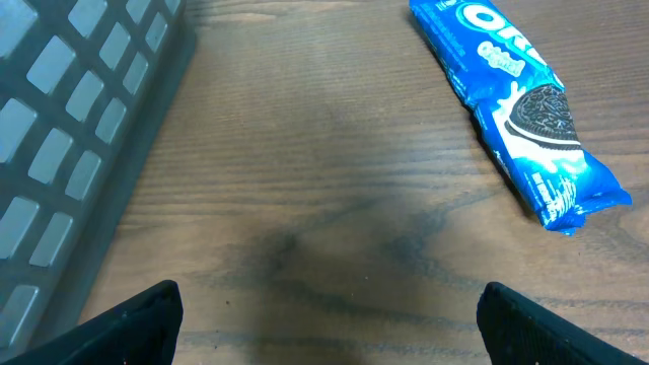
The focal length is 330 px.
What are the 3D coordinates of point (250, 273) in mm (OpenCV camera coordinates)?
(-45, 54, 197)

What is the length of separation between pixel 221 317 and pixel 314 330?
2.15 inches

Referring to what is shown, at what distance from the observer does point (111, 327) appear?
0.07m

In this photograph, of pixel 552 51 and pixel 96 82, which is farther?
pixel 552 51

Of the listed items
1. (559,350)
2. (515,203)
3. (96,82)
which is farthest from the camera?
(515,203)

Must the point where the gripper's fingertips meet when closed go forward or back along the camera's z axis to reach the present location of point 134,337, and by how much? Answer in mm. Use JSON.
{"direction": "back", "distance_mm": 20}

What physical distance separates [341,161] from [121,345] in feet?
0.54

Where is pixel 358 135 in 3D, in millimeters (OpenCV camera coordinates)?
(21, -33, 226)

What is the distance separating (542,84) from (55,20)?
0.812 feet

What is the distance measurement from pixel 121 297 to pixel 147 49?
0.511ft

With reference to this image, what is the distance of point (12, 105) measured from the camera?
0.13 m

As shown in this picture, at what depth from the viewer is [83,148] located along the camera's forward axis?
17.0cm

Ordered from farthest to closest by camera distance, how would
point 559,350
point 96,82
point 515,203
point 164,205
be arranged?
1. point 164,205
2. point 515,203
3. point 96,82
4. point 559,350

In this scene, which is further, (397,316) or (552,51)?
(552,51)

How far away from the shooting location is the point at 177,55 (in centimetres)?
27.0

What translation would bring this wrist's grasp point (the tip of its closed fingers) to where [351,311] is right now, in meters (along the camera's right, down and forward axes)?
(0.014, 0.037, 0.086)

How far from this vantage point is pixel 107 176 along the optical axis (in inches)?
7.67

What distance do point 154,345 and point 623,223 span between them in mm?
234

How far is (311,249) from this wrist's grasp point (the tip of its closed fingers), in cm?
10.3

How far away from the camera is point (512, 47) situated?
199mm

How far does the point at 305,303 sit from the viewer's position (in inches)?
7.33

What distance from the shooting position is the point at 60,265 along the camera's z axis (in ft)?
0.55

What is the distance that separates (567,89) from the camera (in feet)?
0.73

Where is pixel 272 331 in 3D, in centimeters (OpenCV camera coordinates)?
(-3.0, 8.2, 18.2)

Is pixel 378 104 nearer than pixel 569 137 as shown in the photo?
No

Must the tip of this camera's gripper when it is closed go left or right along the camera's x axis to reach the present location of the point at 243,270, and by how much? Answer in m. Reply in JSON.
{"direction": "left", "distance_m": 0.049}

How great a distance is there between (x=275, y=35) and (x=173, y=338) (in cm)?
24.7
